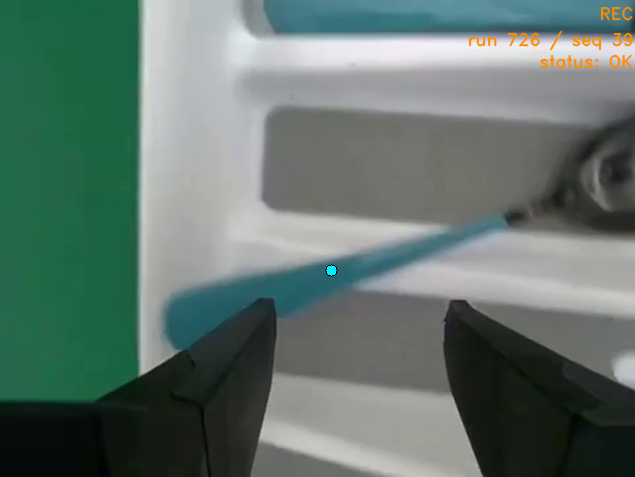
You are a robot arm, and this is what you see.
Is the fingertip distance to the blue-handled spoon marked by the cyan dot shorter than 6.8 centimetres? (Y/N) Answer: Y
